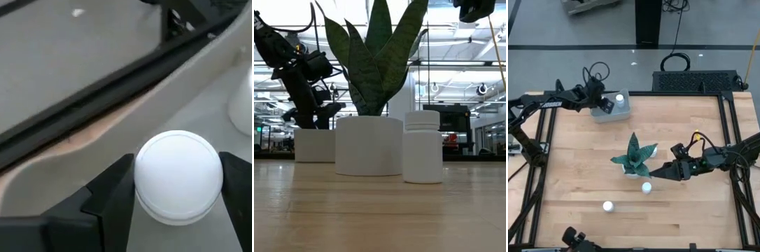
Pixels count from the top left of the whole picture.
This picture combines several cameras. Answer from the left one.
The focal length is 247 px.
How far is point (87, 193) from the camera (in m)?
0.069
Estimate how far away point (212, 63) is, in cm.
15.8
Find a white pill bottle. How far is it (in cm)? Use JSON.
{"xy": [178, 177], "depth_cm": 10.2}
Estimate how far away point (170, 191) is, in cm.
10.0
